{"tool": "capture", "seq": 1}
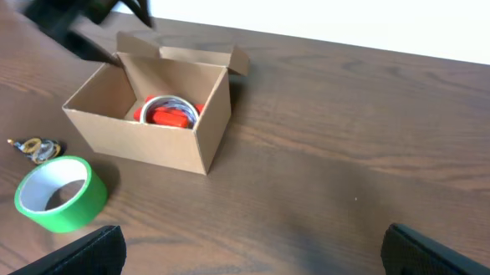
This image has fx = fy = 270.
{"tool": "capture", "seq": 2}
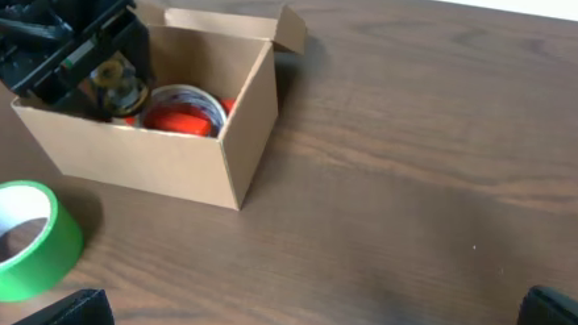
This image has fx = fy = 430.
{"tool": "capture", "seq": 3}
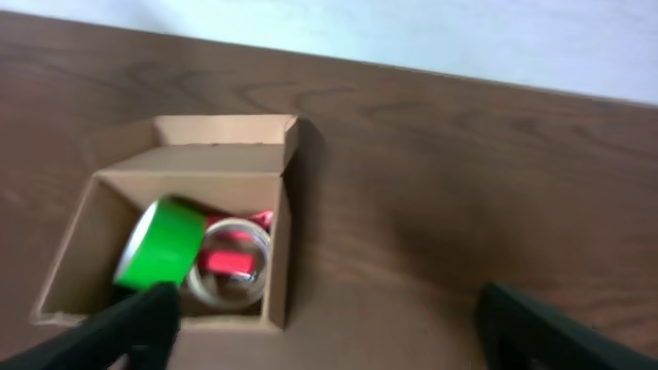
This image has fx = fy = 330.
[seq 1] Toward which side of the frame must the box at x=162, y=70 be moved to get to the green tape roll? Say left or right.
left
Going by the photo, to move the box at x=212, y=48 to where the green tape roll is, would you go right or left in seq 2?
left
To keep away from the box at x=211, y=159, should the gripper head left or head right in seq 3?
right
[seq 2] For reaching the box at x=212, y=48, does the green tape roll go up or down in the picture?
up
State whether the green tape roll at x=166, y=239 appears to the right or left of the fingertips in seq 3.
left
